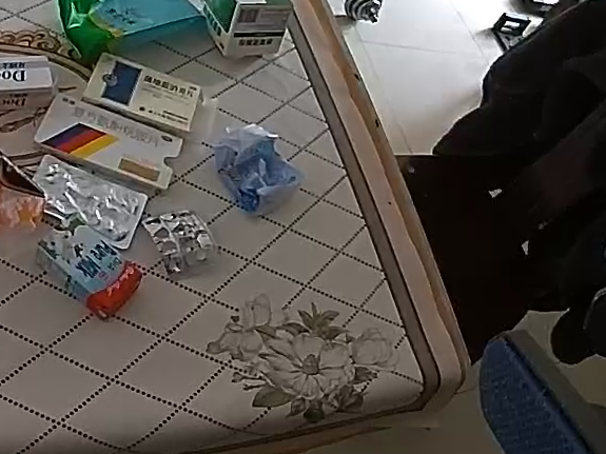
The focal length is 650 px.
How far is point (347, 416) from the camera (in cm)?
58.9
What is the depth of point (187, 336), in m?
0.578
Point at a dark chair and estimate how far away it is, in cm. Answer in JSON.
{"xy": [586, 158], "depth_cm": 108.6}
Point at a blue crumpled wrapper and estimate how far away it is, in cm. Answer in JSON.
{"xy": [256, 166], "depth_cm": 70.1}
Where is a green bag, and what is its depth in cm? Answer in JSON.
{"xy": [128, 16], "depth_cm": 74.3}
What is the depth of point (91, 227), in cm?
61.2
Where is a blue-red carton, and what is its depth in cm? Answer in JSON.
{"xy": [93, 269], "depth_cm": 55.7}
